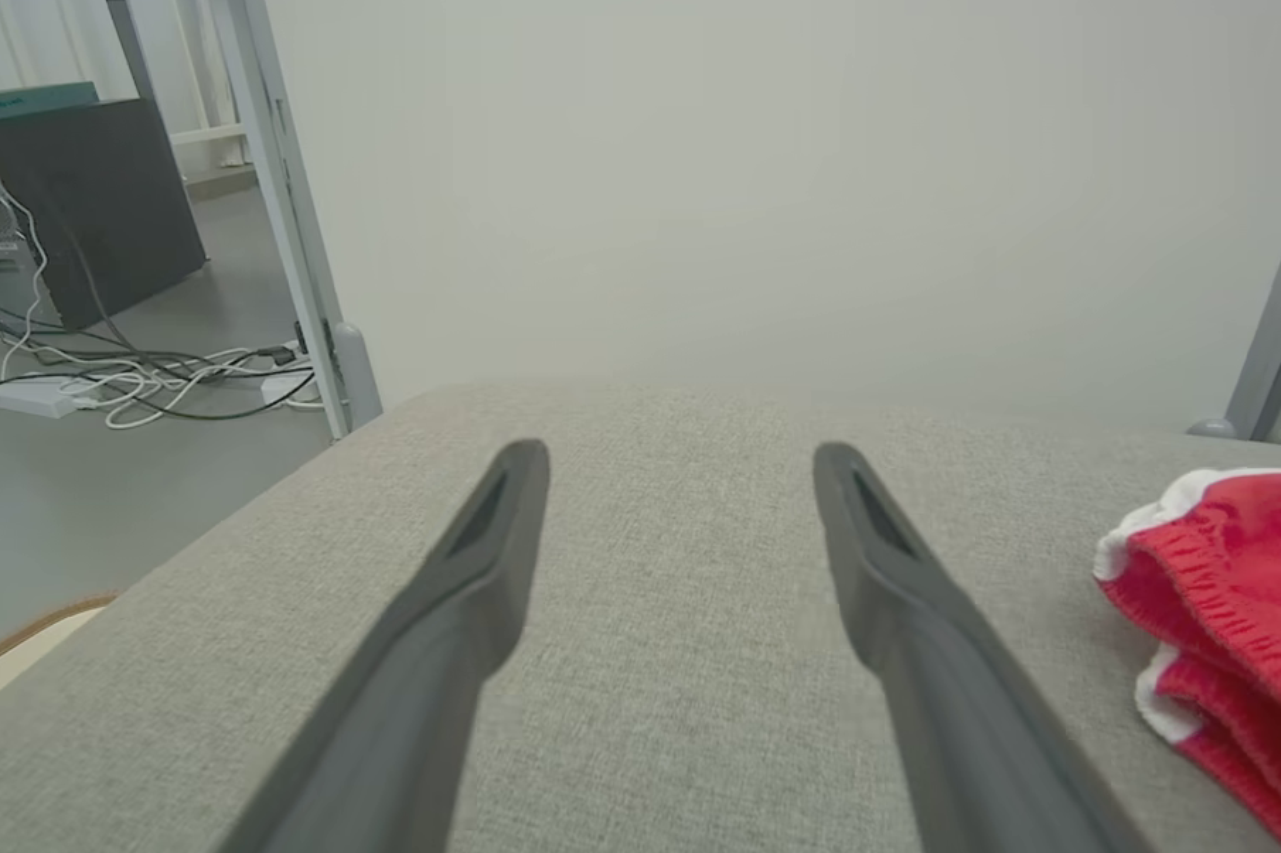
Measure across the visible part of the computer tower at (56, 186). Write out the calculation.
True size ≈ 44.4 cm
Opposite edges: (34, 115), (99, 318)
Size in the image = √((99 − 34)² + (318 − 115)²) = 213 px
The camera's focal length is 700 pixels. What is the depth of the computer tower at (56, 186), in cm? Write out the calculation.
Distance from the camera = focal length × true size ÷ size in the image = 700 × 44.4 ÷ 213 = 145.9 cm
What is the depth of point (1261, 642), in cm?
17.6
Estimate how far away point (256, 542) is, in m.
0.315
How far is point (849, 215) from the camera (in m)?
0.647
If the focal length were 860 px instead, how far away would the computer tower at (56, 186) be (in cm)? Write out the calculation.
Distance from the camera = focal length × true size ÷ size in the image = 860 × 44.4 ÷ 213 = 179.3 cm
